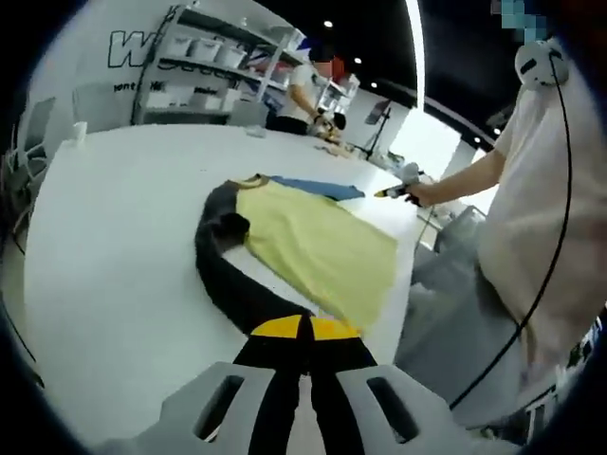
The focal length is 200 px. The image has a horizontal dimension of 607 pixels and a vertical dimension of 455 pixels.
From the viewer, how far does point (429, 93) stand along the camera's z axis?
3.542 meters

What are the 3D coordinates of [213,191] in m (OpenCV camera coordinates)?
(-0.203, -0.079, 0.402)

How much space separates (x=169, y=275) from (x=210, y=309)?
73mm

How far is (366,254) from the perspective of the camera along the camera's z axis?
432 mm

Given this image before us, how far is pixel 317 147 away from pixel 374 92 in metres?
5.242

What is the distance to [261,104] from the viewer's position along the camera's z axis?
215.1 centimetres

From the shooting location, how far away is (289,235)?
37.4cm

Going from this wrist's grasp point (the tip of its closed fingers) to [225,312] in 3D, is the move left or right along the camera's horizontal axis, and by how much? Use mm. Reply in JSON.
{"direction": "left", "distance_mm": 89}

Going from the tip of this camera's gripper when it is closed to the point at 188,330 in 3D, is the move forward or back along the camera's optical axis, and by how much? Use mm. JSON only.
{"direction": "forward", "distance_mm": 45}

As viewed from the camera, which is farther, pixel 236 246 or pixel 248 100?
pixel 248 100

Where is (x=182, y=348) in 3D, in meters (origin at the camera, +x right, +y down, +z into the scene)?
(-0.128, 0.124, 0.150)

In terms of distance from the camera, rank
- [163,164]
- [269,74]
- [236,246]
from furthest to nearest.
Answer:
[269,74]
[163,164]
[236,246]

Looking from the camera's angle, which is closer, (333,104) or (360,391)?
(360,391)

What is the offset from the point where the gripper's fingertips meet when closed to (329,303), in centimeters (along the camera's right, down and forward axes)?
(3.5, 5.9, 14.9)

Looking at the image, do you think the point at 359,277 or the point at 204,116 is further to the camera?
the point at 204,116

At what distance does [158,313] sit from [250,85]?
3392 millimetres

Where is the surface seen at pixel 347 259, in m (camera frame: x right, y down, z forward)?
(0.079, 0.063, 0.388)

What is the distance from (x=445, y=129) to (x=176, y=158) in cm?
604.0

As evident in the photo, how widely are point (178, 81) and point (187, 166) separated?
2350mm

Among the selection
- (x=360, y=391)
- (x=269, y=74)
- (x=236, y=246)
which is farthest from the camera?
(x=269, y=74)

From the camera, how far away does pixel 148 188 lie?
0.323m

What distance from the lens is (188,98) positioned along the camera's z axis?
1.654 metres

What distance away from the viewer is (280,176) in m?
0.601

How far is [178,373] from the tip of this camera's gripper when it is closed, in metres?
0.152

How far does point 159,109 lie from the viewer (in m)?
1.279

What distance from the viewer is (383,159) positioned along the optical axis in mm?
3271

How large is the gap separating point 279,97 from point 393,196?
347.9 centimetres
